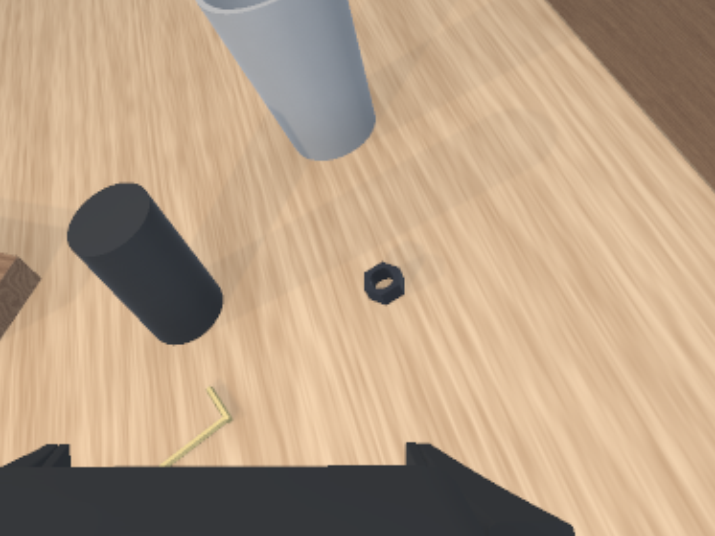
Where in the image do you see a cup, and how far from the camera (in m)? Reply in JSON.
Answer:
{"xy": [292, 33], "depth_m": 0.326}

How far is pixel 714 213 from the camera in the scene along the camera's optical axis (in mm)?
315

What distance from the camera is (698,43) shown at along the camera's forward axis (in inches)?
65.44

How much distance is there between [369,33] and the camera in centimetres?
45.5

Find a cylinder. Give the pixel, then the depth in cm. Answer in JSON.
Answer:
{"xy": [146, 263], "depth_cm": 31.0}

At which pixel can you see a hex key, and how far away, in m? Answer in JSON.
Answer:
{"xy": [206, 433], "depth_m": 0.318}

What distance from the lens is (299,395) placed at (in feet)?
1.049

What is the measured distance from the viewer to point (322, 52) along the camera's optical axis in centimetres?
34.2

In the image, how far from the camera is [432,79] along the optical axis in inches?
16.26

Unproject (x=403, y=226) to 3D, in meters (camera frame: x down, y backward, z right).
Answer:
(-0.020, -0.358, 0.021)

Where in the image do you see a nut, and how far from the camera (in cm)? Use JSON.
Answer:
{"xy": [384, 274], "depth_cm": 34.0}

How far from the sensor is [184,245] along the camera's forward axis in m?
0.334

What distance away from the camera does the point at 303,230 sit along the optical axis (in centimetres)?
37.5
